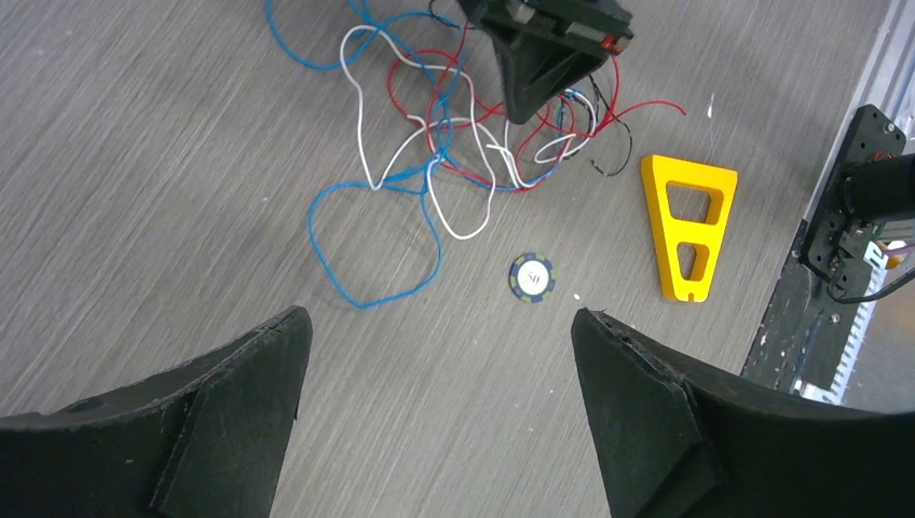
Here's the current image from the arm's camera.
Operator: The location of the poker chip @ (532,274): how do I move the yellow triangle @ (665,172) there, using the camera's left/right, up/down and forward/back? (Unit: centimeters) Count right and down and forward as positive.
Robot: -12, 9, -3
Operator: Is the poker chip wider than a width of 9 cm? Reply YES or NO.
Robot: NO.
